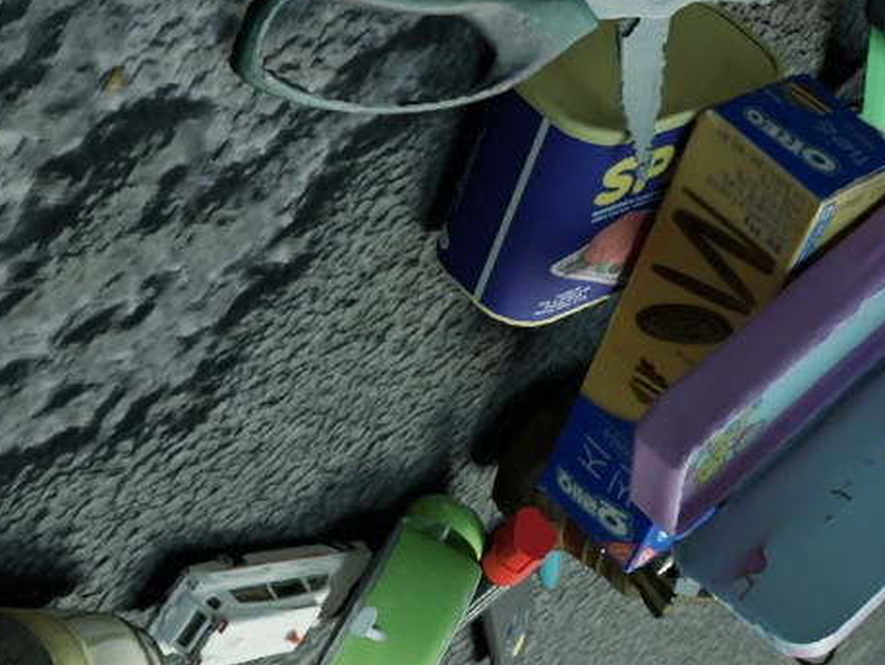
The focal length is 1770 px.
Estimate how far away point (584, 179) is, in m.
0.608
